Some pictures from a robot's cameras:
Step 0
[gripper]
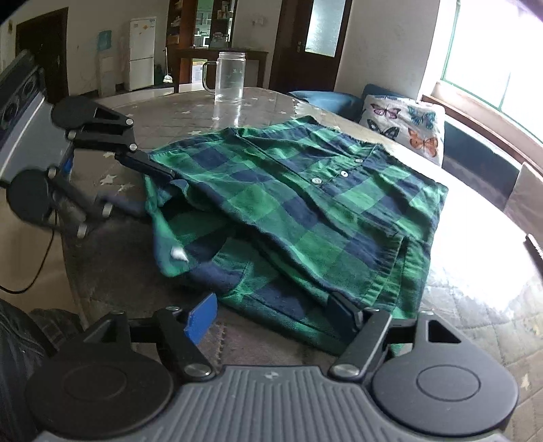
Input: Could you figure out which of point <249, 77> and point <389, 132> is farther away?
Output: point <249, 77>
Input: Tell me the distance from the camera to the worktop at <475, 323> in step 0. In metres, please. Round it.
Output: roughly 0.19 m
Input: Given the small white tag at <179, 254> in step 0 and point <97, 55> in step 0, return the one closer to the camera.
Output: the small white tag at <179, 254> in step 0
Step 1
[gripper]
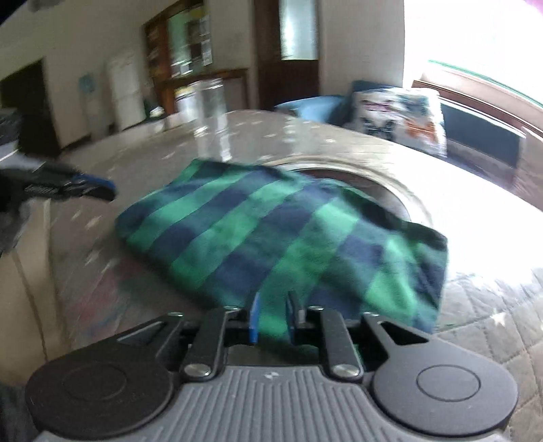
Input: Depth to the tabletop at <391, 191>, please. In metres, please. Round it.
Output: roughly 0.36 m
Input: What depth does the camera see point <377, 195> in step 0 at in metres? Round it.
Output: roughly 0.35 m
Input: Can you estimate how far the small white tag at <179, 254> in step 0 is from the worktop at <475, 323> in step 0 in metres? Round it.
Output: roughly 0.30 m
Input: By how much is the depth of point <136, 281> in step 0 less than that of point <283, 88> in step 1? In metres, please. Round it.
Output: 2.33 m
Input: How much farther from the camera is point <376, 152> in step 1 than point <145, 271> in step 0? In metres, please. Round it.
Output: 0.29 m
